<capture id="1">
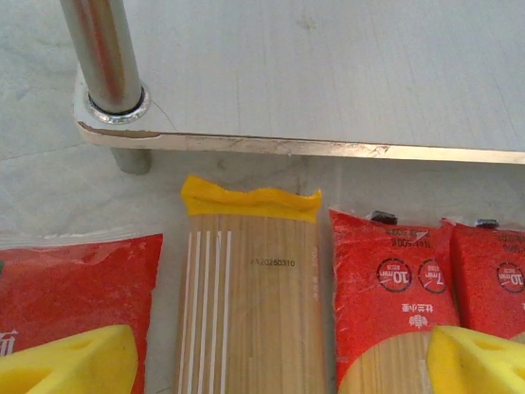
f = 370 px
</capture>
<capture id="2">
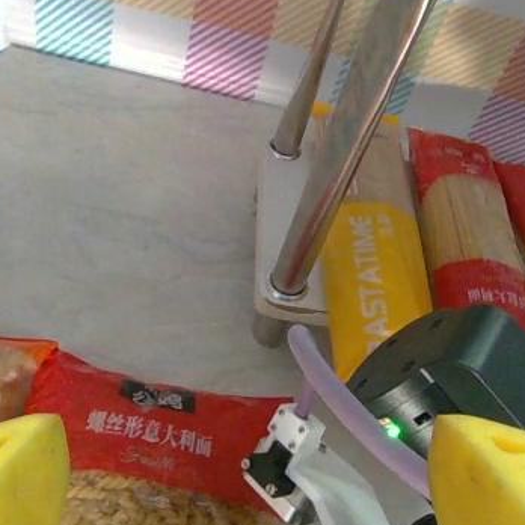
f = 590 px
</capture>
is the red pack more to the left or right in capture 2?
left
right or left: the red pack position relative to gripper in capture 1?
right
